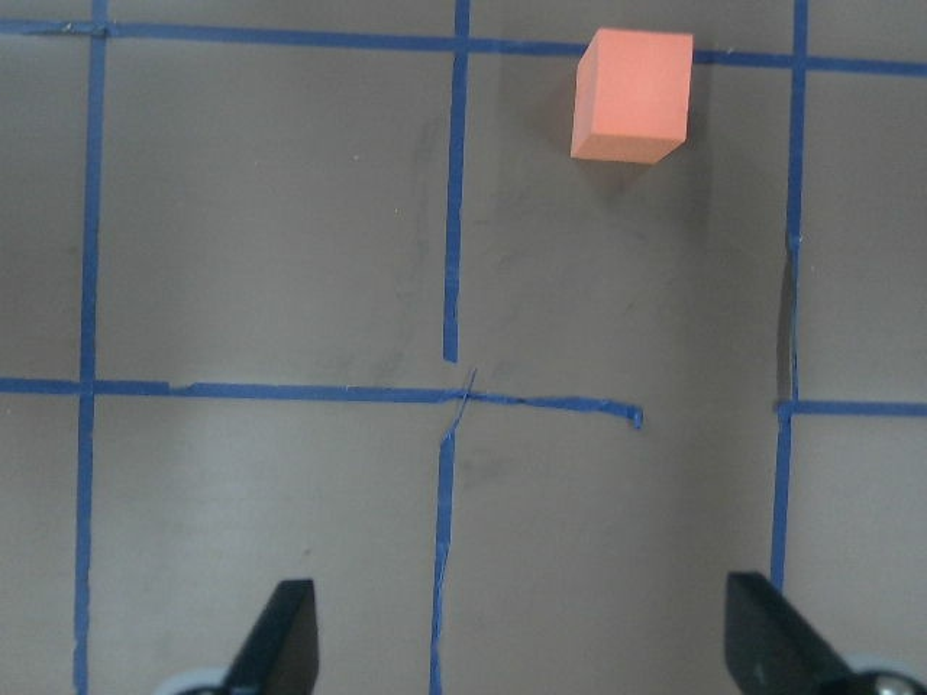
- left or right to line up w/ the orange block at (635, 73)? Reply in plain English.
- To reach the orange block at (635, 73), the hand has to go right.
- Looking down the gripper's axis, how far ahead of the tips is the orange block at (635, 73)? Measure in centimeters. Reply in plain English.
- In the gripper's forward direction, the gap from the tips to the orange block at (635, 73) measures 26.8 centimeters.
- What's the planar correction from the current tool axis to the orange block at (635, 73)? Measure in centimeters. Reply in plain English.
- In gripper coordinates, pointing the fingers straight at the orange block at (635, 73) calls for a shift of 8.7 centimeters to the right and 19.8 centimeters up.
